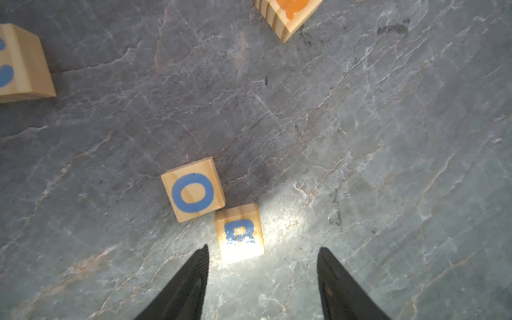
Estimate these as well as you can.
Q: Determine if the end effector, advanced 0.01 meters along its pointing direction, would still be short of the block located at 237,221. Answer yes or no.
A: Yes
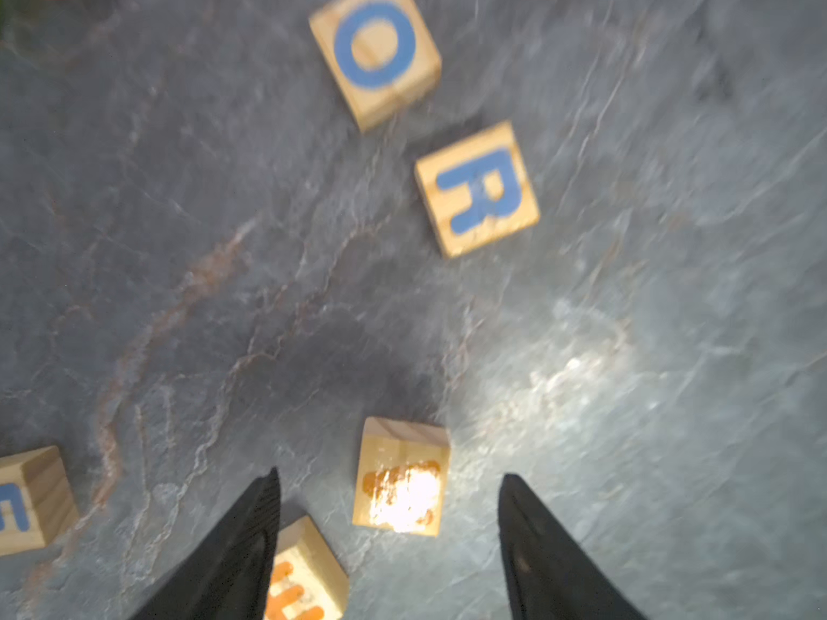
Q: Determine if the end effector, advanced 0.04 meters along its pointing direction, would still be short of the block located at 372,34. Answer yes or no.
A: Yes
